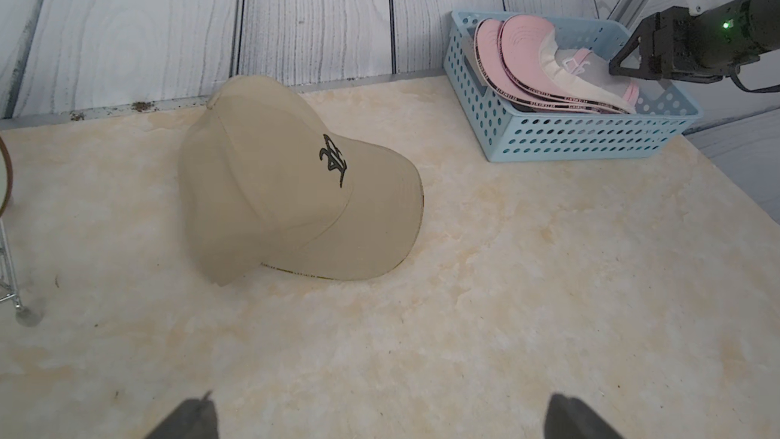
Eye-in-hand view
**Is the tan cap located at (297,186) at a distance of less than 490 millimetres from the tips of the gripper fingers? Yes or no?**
yes

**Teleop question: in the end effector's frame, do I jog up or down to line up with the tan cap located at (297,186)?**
down

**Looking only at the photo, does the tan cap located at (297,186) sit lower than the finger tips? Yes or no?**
no

